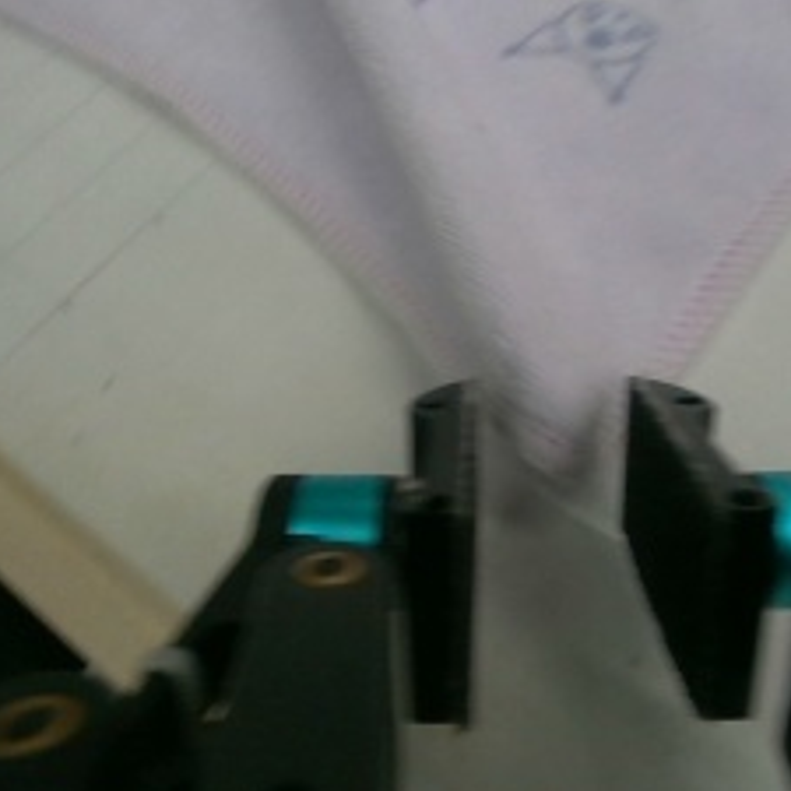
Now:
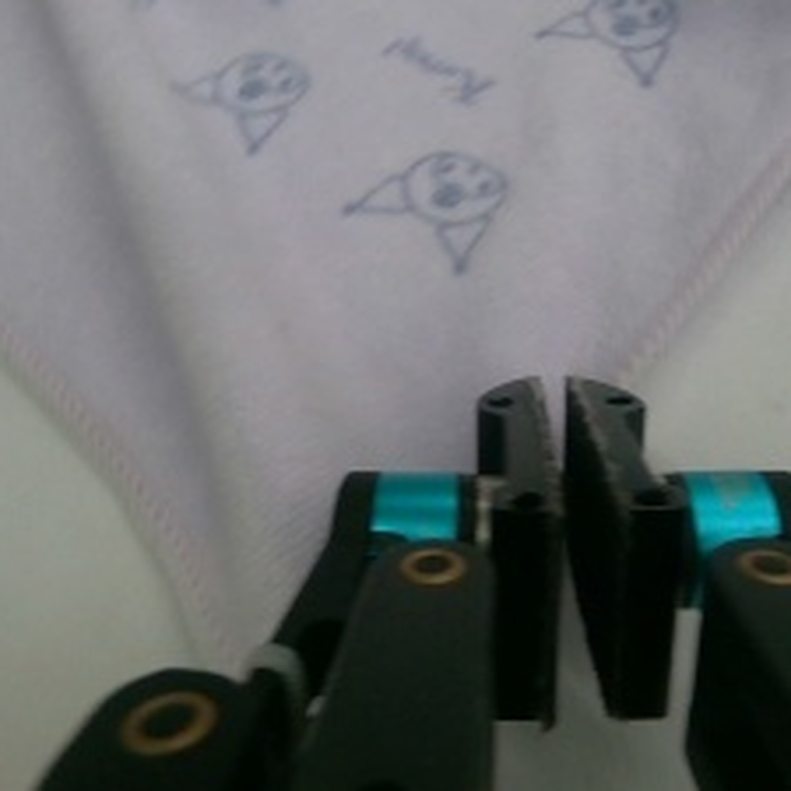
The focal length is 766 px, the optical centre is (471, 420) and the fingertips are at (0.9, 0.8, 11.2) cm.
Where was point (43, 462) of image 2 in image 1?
[255, 257]
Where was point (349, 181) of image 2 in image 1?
[509, 25]
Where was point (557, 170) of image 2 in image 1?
[701, 18]
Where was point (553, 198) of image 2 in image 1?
[691, 47]
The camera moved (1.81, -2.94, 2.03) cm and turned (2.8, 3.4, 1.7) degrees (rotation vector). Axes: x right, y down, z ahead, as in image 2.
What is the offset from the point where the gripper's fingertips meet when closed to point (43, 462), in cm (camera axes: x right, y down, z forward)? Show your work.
Match in image 1: (255, 257)
Lens distortion: small
Without the rotation = (255, 257) rotated by (-2.8, -3.4, -1.7) degrees = (203, 300)
Disparity in y = 300 - 462 = -162 px
Pixels from centre = 300 - 420 = -120 px
Depth = (focal length * move down - pixels from centre * move ahead) / disparity = (766 * (-2.94) - (-120) * 2.03) / (-162) = (-2252.04 - (-243.6)) / (-162) = -2008.44 / (-162) = 12.4 cm
Right of the camera = (x - centre x) * depth / focal length = (43 - 471) * 12.4 / 766 = -6.9 cm
Down from the camera = (y - centre y) * depth / focal length = (462 - 420) * 12.4 / 766 = 0.7 cm
From the fingertips = (right, down, depth) - fingertips = (-6.9, 0.7, 12.4) - (0.9, 0.8, 11.2) = (-7.8, -0.1, 1.2) cm
Between the fingers? no
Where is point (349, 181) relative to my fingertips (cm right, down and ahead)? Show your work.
Match in image 1: (509, 25)
Lens distortion: small
Without the rotation = (509, 25) rotated by (-2.8, -3.4, -1.7) degrees = (452, 71)
Disparity in y = 71 - 181 = -110 px
Pixels from centre = 71 - 420 = -349 px
Depth = (focal length * move down - pixels from centre * move ahead) / disparity = (766 * (-2.94) - (-349) * 2.03) / (-110) = (-2252.04 - (-708.47)) / (-110) = -1543.57 / (-110) = 14.0 cm
Right of the camera = (x - centre x) * depth / focal length = (349 - 471) * 14.0 / 766 = -2.2 cm
Down from the camera = (y - centre y) * depth / focal length = (181 - 420) * 14.0 / 766 = -4.4 cm
From the fingertips = (right, down, depth) - fingertips = (-2.2, -4.4, 14.0) - (0.9, 0.8, 11.2) = (-3.1, -5.2, 2.8) cm
Between the fingers? no
